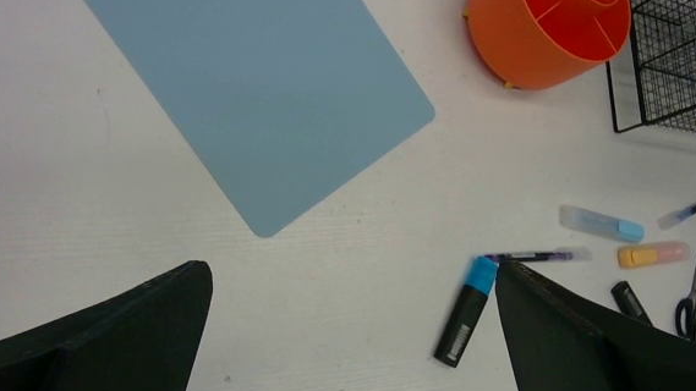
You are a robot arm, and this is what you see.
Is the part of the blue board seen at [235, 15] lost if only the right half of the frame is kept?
yes
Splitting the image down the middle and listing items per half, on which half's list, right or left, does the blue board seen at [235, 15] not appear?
right
